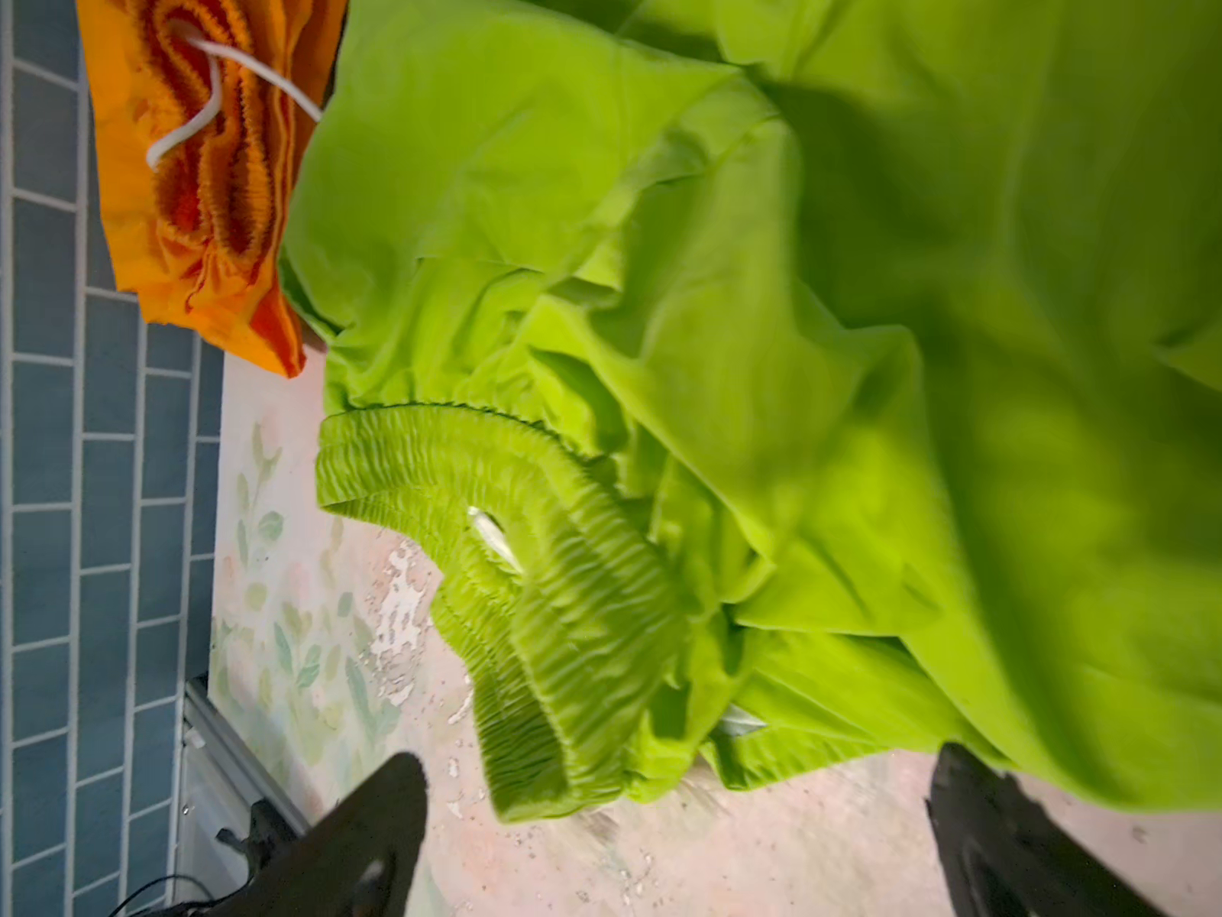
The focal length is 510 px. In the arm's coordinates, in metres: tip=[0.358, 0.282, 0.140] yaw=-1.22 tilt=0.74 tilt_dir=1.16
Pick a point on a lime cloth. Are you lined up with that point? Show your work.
Lime cloth: at (699, 313)
Where the gripper would land if lowered straight down: (819, 635)
Offset right in the picture ≈ -0.016 m
Offset up in the picture ≈ 0.092 m
Picture right, in the arm's axes = (cos(yaw), sin(yaw)) = (cos(-1.22), sin(-1.22)) = (0.344, -0.939)
Picture up, in the arm's axes = (-sin(yaw), cos(yaw)) = (0.939, 0.344)
Move = offset right · picture right + offset up · picture up = -0.016 · (0.344, -0.939) + 0.092 · (0.939, 0.344) = (0.081, 0.047) m
New position = tip + move = (0.358, 0.282) + (0.081, 0.047) = (0.439, 0.329) m
Distance to move = √(0.081² + 0.047²) = 0.094 m
Lined up (within 0.02 m)? 0.094 ≥ 0.02, so no
